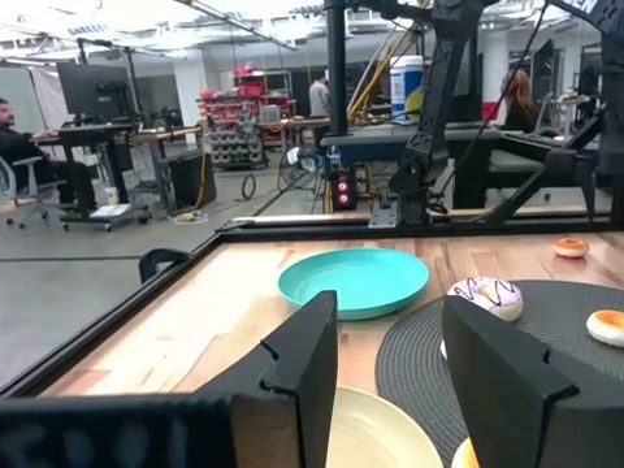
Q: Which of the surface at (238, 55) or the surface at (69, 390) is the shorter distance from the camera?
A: The closer one is the surface at (69, 390).
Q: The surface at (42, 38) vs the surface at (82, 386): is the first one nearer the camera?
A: No
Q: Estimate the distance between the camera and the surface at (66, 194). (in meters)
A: Approximately 3.87 metres.
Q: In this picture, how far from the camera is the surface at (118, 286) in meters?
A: Approximately 2.49 metres.
